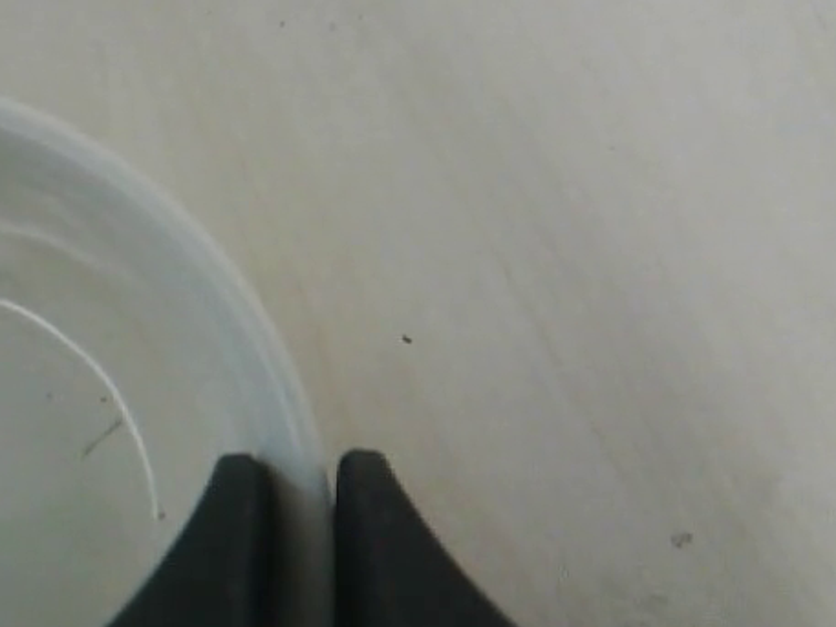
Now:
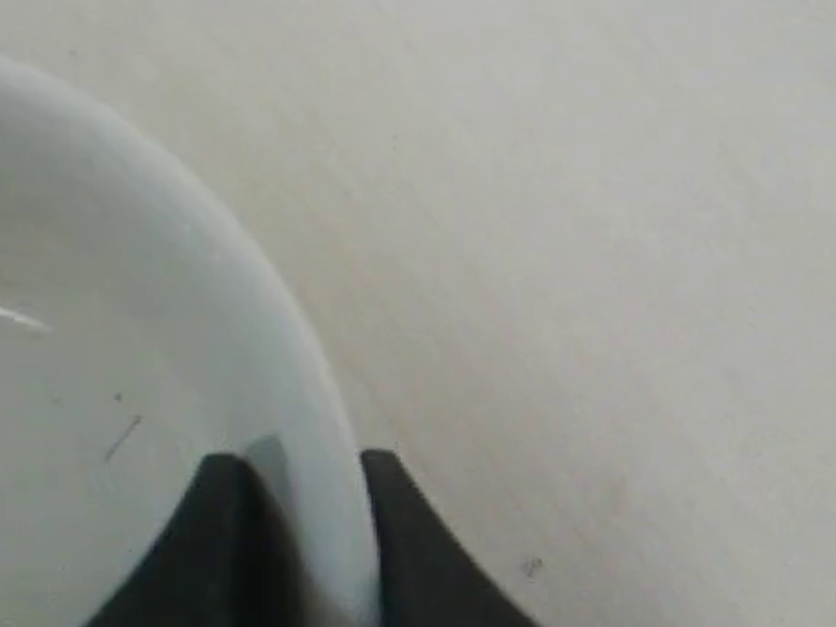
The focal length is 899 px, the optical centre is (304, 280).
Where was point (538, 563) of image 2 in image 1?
[688, 538]
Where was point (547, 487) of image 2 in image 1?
[706, 472]
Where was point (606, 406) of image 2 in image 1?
[769, 409]
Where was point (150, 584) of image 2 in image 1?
on the gripper
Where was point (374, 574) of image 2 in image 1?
on the gripper
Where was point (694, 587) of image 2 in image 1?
[826, 583]
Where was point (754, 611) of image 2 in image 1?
out of view
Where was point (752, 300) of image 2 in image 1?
out of view
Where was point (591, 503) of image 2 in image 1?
[744, 494]
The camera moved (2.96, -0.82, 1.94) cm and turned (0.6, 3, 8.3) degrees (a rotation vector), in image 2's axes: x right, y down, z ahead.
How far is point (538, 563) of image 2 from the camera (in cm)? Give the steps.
In image 1: (688, 538)
Lens distortion: small
Corrected for the turn = (688, 538) rotated by (-0.6, -3, -8.3) degrees = (668, 489)
Shift in x = 668 − 538 = 130 px
Pixels from centre = 668 − 304 = 364 px
Depth = (focal length × move right − pixels from centre × move ahead) ÷ shift = (899 × 2.96 − 364 × 1.94) ÷ 130 = (2661.04 − 706.16) ÷ 130 = 1954.88 ÷ 130 = 15.0 cm
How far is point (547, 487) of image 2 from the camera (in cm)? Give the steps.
In image 1: (706, 472)
Lens distortion: small
Corrected for the turn = (706, 472) rotated by (-0.6, -3, -8.3) degrees = (675, 422)
Shift in x = 675 − 547 = 128 px
Pixels from centre = 675 − 304 = 371 px
Depth = (focal length × move right − pixels from centre × move ahead) ÷ shift = (899 × 2.96 − 371 × 1.94) ÷ 128 = (2661.04 − 719.74) ÷ 128 = 1941.3 ÷ 128 = 15.2 cm
